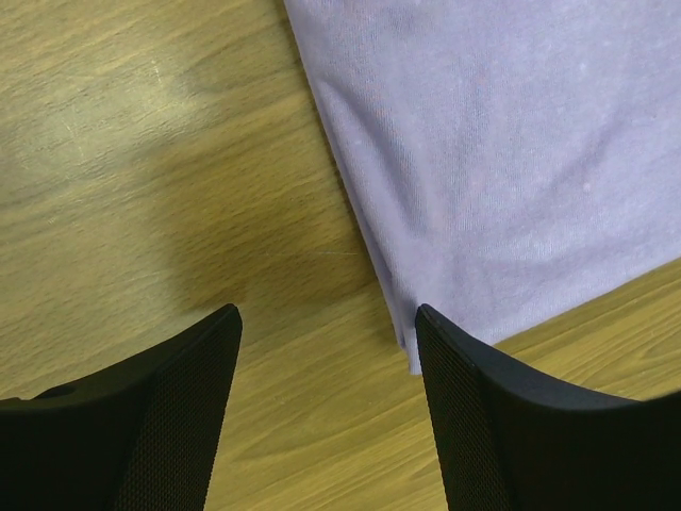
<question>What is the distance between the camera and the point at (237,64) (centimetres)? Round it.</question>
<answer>13 cm.</answer>
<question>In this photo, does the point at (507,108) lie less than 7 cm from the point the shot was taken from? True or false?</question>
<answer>False.</answer>
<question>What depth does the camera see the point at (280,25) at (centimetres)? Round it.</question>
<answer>13 cm.</answer>
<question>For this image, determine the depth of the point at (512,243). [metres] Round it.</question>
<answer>0.16 m.</answer>
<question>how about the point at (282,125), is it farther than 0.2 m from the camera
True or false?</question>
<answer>False.</answer>
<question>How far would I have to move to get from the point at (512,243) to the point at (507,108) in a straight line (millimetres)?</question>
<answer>49 mm.</answer>
